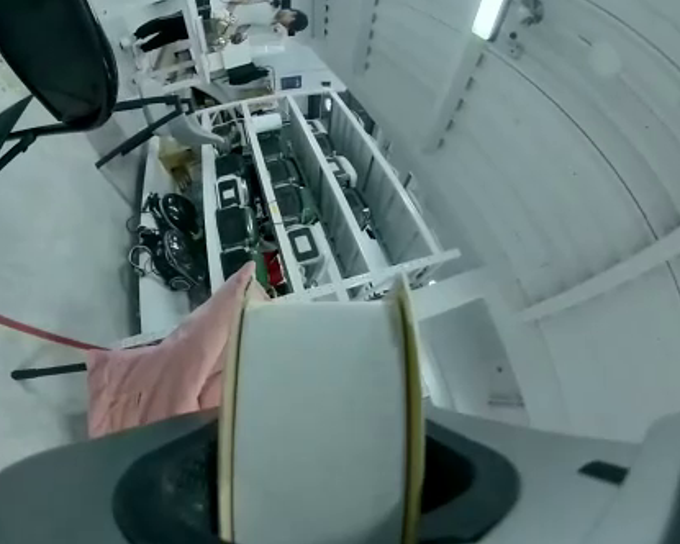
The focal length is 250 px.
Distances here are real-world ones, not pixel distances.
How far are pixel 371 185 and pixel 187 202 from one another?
148.7 cm

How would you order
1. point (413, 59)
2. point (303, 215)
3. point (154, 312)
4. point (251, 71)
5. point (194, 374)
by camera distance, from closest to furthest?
point (194, 374)
point (154, 312)
point (303, 215)
point (413, 59)
point (251, 71)

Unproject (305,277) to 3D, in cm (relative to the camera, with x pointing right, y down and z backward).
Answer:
(-19.9, 3.3, -142.8)

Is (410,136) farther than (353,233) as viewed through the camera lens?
Yes

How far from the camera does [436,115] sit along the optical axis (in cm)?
219.1

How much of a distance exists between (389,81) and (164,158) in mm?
2956

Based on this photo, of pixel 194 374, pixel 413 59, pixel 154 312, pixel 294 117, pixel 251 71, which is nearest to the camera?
pixel 194 374

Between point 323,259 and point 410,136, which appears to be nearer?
point 323,259

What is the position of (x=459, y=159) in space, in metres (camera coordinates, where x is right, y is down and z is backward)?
(1.248, -1.163, -2.354)

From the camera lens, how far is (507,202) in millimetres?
1977

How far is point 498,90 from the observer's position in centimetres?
163.5

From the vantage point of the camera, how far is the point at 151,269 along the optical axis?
1254 mm

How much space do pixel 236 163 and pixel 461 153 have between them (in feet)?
7.08

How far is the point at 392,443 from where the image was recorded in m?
0.07

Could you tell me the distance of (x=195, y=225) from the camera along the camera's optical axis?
1.69 m

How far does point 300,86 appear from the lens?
497.0cm

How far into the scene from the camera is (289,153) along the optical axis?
77.48 inches

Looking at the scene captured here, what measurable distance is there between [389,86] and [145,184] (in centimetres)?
321.4

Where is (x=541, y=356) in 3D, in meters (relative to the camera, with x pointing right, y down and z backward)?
(1.793, 0.721, -1.816)

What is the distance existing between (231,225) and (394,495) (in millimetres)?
1649

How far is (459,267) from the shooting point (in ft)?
8.18

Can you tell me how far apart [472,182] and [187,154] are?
8.844 feet

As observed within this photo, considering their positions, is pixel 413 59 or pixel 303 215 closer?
pixel 303 215
